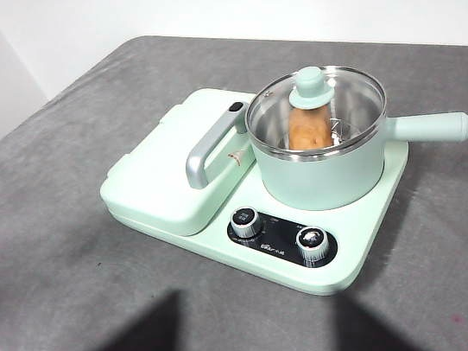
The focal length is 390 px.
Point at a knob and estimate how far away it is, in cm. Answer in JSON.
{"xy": [310, 86], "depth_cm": 40.7}
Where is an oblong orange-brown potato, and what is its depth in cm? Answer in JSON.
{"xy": [310, 127], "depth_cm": 42.9}
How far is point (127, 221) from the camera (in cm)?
53.0
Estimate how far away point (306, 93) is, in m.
0.412
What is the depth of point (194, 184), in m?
0.472
